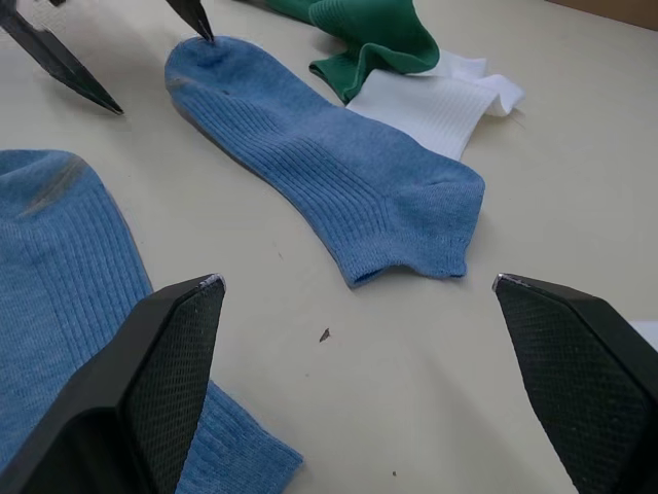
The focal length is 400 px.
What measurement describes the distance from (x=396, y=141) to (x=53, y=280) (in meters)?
0.18

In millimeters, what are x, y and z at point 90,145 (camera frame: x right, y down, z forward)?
(-128, -53, 213)

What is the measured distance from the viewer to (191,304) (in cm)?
8.1

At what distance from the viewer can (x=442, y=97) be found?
271 mm

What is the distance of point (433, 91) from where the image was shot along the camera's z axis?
27.1 centimetres

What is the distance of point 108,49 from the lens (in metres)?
0.27

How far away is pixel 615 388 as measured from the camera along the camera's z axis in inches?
2.45

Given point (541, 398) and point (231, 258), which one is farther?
point (231, 258)

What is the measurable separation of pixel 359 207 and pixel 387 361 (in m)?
0.08

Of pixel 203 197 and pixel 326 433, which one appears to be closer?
pixel 326 433

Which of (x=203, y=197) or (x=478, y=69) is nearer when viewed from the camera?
(x=203, y=197)

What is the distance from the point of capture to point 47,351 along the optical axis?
0.465ft

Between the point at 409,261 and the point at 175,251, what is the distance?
0.358 ft

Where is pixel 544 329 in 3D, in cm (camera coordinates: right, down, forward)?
(4.4, 1.7, 8.1)

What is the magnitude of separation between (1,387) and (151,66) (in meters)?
0.21

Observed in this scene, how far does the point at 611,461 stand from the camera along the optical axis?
64 mm

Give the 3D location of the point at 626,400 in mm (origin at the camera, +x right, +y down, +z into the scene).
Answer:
(45, 24, 60)

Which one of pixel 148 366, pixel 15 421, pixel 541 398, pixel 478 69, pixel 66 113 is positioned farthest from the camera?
pixel 478 69

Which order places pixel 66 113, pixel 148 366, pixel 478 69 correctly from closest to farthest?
1. pixel 148 366
2. pixel 66 113
3. pixel 478 69

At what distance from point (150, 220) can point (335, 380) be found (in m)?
0.11

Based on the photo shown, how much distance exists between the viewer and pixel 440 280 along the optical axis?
0.20 m

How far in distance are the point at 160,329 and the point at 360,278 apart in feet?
0.42

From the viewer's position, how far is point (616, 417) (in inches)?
2.45
